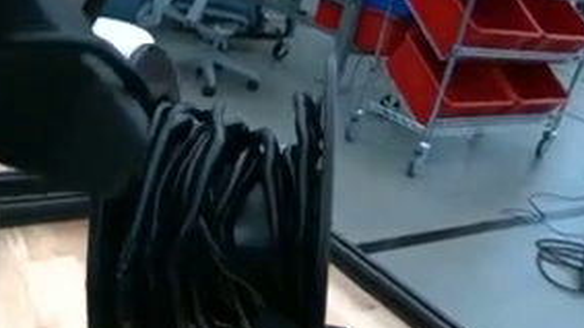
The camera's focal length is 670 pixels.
How far does the spot at column 529, row 300 lie from the point of view of this shot? In meters, please.

2.34

Which is closer to the camera if you compare the spot at column 405, row 242 and the spot at column 114, row 238?

spot at column 114, row 238

What's the z-distance of the spot at column 275, row 17 from the camera? In meters, please.

4.54

Which is closer to the camera if you compare the spot at column 564, row 147 and the spot at column 366, row 192?

spot at column 366, row 192

Give me the depth of the spot at column 475, row 52. In meters, please.

3.12

How far apart, point to point, are the spot at column 529, row 300 and the spot at column 475, row 52? In meters, please.

1.25

How far from the spot at column 366, row 192 is the spot at column 405, row 242? In meters, please.

0.41

For the log: distance between the spot at column 114, row 238 and the spot at column 275, row 17? In meters, please.

4.53

